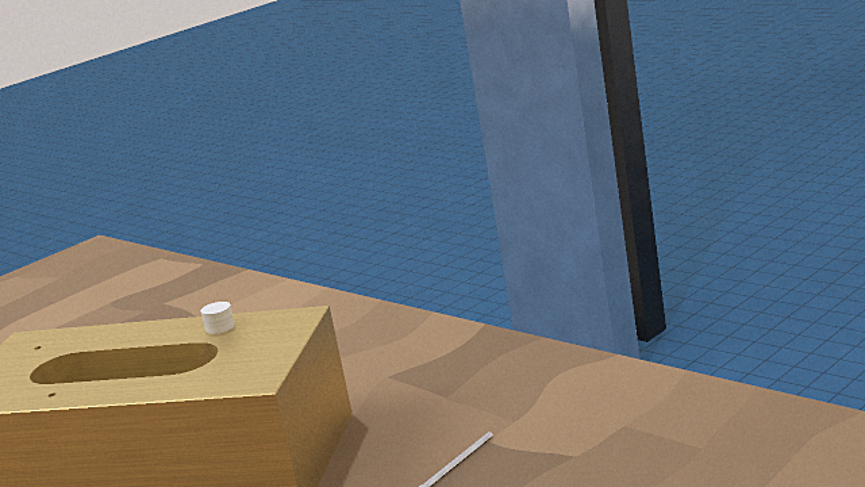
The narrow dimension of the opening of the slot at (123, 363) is 3.7 centimetres.
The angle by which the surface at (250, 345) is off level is 0 deg.
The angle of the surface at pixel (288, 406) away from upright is 0 deg.
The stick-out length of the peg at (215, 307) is 1.1 centimetres.
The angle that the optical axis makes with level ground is 20 deg.
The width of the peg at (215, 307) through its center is 1.6 centimetres.
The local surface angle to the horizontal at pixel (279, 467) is 90 deg.
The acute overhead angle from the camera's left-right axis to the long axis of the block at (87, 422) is 11 deg.
